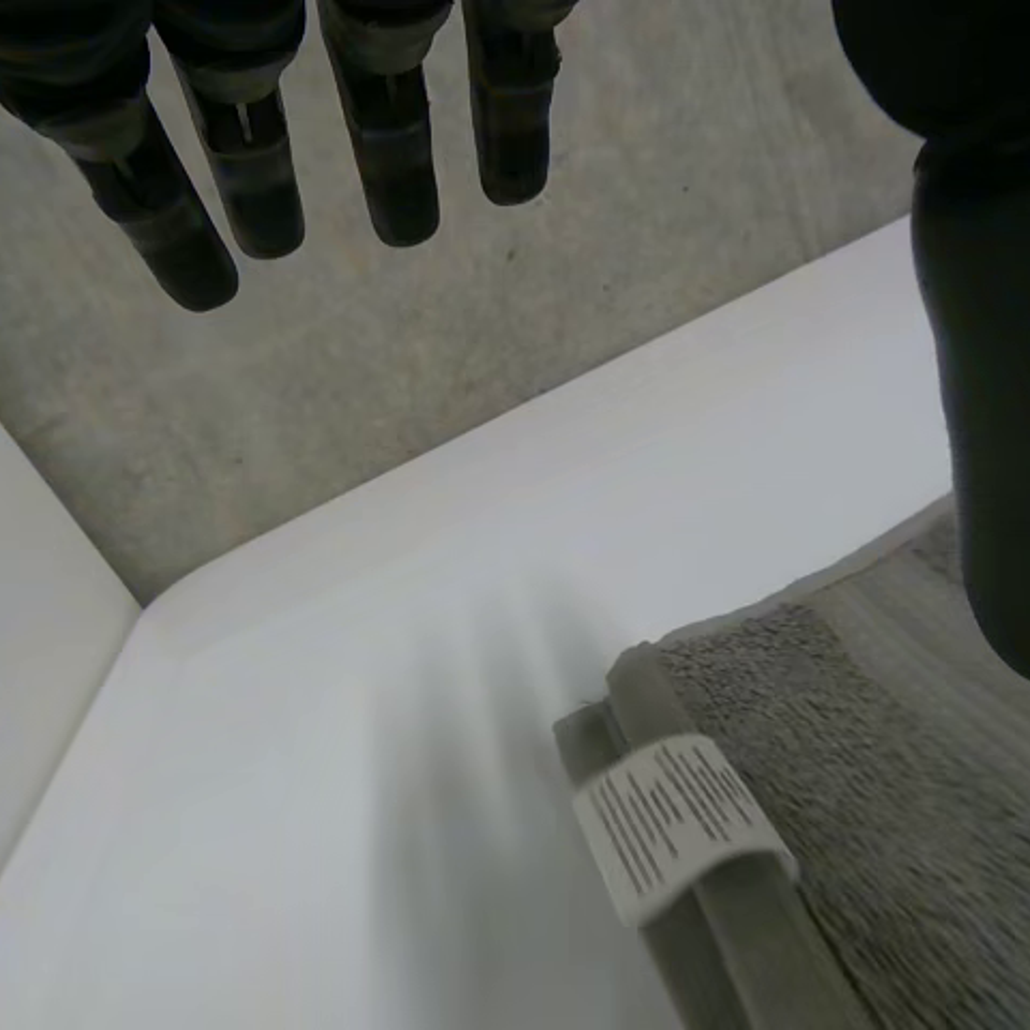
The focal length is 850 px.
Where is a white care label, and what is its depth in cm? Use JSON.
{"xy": [670, 810], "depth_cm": 17.3}
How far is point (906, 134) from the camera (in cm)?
60.2
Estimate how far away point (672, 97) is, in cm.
56.4
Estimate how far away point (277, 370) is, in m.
0.582
